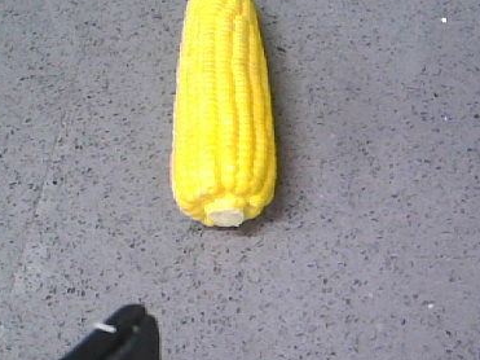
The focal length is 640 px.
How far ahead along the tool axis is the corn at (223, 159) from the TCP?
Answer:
7.1 in.
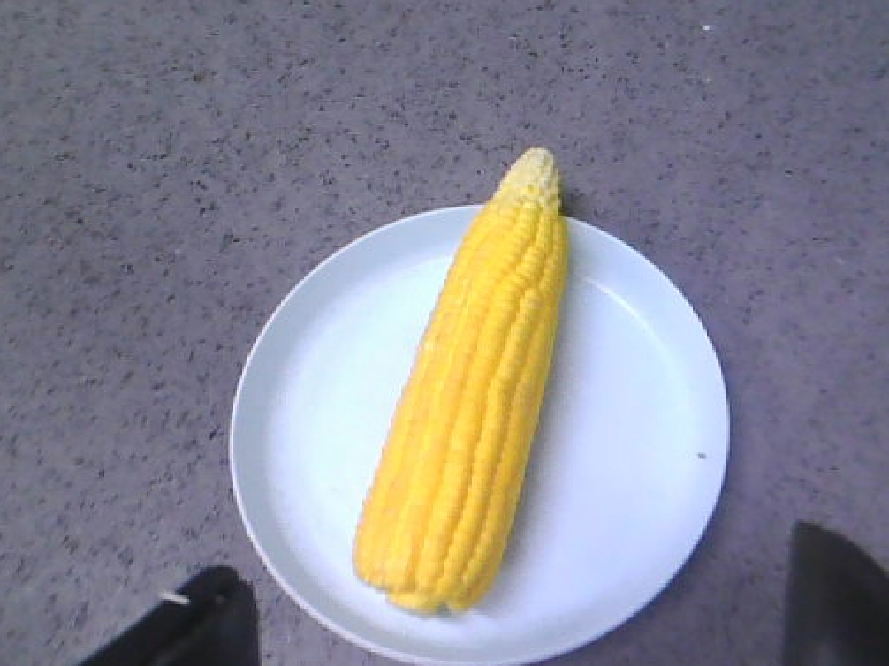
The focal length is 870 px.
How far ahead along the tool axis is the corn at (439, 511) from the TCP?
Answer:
6.1 in.
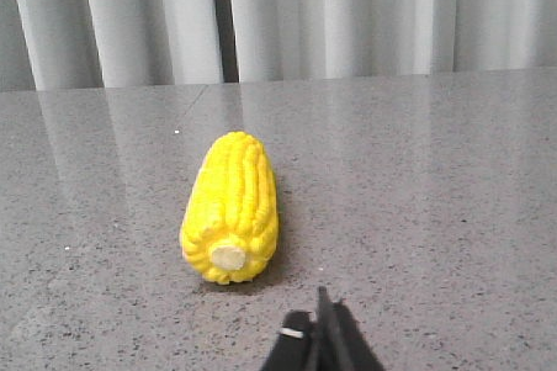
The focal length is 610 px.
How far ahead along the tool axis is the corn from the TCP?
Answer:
7.1 in.
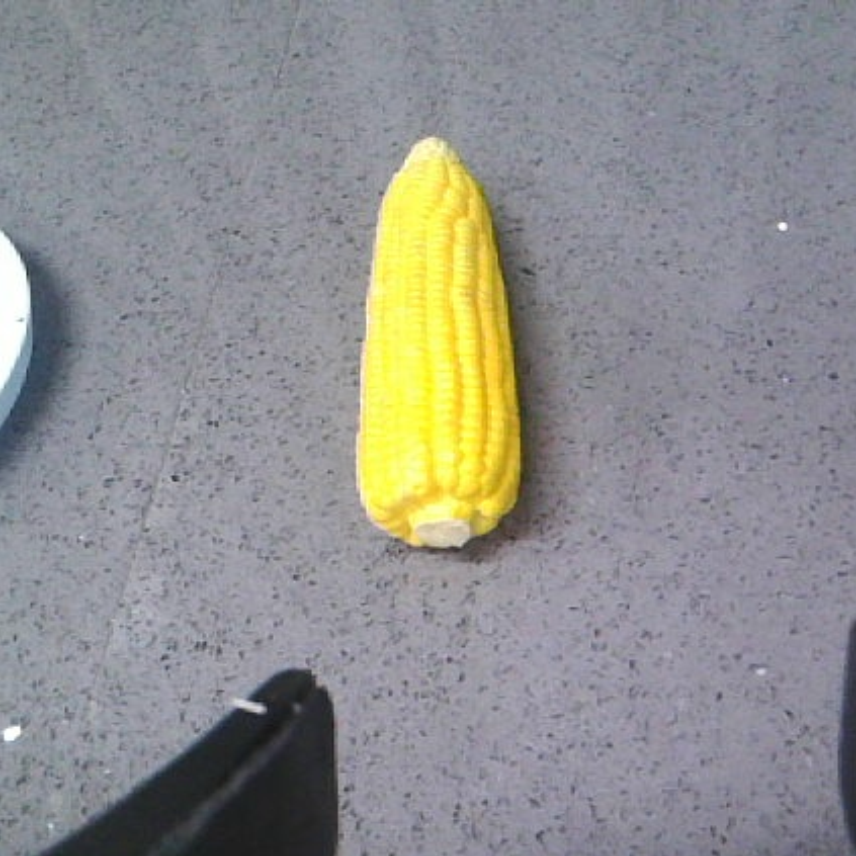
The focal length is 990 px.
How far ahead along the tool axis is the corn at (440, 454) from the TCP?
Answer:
7.1 in.
